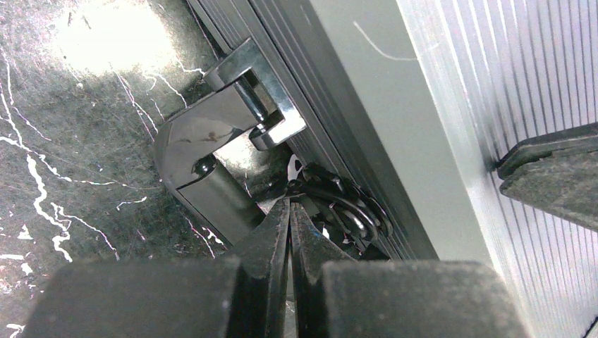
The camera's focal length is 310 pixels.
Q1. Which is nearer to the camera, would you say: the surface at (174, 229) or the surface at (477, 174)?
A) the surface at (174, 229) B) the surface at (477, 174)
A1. B

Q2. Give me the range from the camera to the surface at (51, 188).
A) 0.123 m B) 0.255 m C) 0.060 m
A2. A

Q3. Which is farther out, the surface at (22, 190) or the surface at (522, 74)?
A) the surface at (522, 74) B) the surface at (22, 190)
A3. B

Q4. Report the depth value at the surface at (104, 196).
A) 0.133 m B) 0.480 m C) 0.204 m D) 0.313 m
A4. A

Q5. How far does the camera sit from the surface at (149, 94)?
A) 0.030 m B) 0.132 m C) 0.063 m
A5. B

